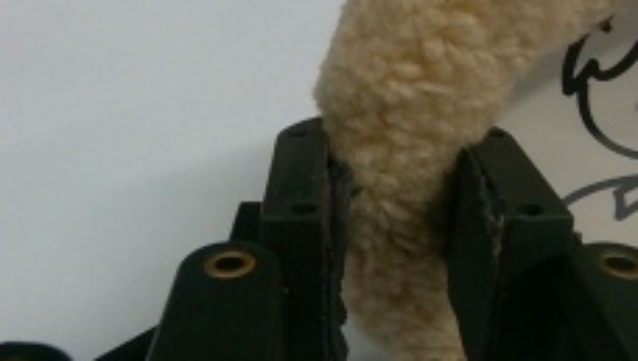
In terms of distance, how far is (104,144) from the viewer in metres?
0.19

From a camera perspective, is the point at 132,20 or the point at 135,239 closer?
the point at 135,239

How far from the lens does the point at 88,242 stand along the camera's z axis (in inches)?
6.77

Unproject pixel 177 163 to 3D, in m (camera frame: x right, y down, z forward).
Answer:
(-0.043, -0.005, 0.188)

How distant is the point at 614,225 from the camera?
13.3 cm

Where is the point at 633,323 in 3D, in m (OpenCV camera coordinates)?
(0.033, 0.015, 0.063)

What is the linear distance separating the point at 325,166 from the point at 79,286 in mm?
102

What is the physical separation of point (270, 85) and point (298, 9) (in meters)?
0.04

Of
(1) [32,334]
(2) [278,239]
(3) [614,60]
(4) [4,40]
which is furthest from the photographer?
(4) [4,40]

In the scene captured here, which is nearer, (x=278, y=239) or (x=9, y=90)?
(x=278, y=239)

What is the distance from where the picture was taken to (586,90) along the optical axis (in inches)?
4.53

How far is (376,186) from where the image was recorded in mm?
97

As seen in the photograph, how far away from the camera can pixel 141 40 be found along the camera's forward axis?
223 mm

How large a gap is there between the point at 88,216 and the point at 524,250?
137mm

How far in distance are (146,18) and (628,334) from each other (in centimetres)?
20.9

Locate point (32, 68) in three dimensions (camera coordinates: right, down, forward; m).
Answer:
(-0.101, -0.040, 0.215)

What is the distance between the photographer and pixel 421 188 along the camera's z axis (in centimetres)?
9.6

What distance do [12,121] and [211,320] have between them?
16.6 centimetres

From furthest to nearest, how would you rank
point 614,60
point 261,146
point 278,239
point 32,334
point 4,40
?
point 4,40 > point 261,146 > point 32,334 > point 614,60 > point 278,239

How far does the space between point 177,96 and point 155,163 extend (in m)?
0.03

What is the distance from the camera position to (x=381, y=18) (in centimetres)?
9.0

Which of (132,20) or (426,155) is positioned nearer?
(426,155)

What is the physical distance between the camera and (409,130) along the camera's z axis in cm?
9.3
